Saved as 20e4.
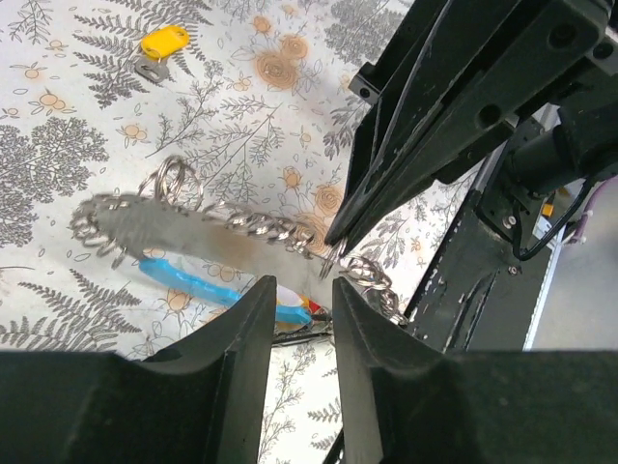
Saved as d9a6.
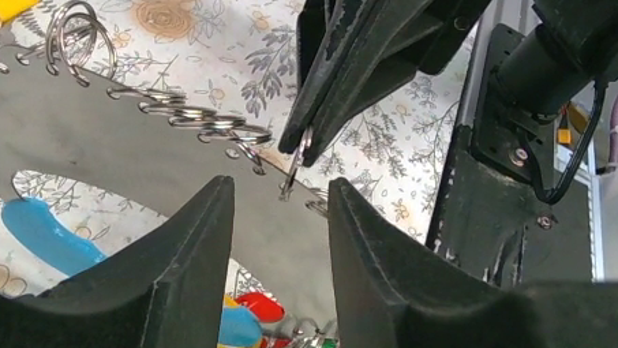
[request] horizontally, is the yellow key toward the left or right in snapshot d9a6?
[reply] left
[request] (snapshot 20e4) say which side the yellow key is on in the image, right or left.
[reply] left
